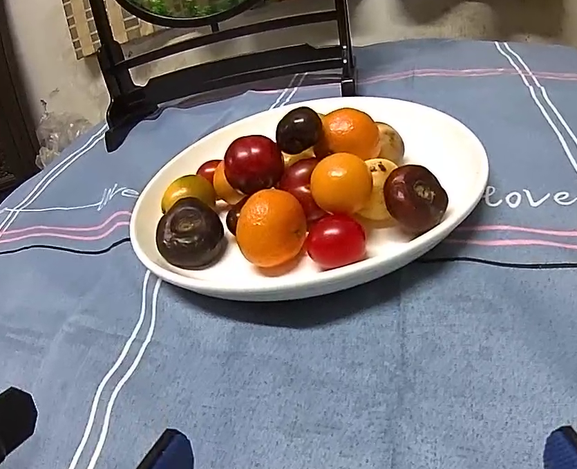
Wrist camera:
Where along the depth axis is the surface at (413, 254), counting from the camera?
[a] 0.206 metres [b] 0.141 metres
a

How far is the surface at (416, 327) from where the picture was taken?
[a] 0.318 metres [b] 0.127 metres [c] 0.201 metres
c

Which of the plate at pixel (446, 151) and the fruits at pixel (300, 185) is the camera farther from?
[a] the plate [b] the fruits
a

